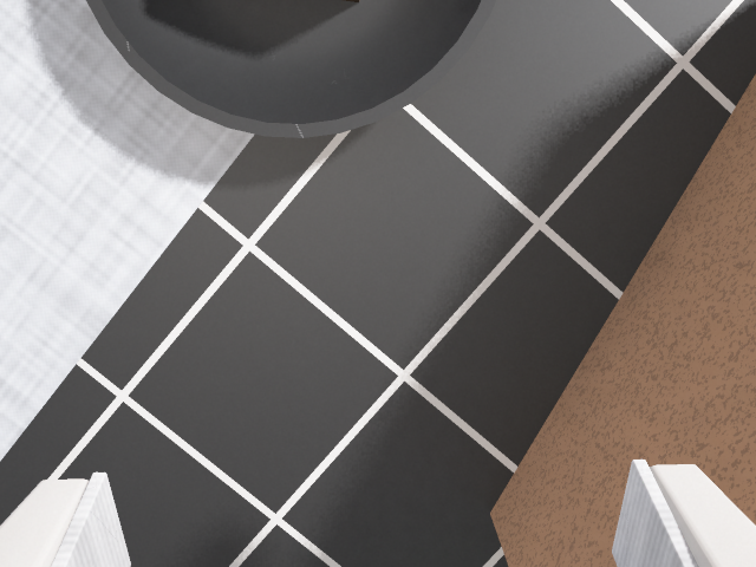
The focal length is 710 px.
the point at 182,131 side relative to gripper (left/right) ... Left.
wrist frame vert delta from the gripper axis to the point at 414,197 ... 0.006 m up.
the point at 414,197 lateral offset from jaws ... 0.012 m right.
jaw tip to the point at 673,334 distance ... 0.082 m.
